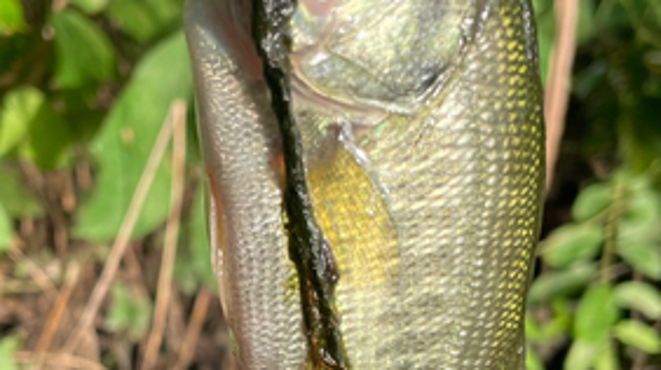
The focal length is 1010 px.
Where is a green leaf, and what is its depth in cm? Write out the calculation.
Location: (137, 144)
Opposite edges: (104, 240), (172, 36)
Size in the image = sqrt((172 - 104)^2 + (240 - 36)^2) = 215 px
True size: about 6.9 cm
Distance = focal length * true size / size in the image = 1010 * 6.9 / 215 = 32.4 cm
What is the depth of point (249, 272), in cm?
20.1
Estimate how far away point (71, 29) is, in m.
0.36
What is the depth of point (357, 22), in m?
0.19
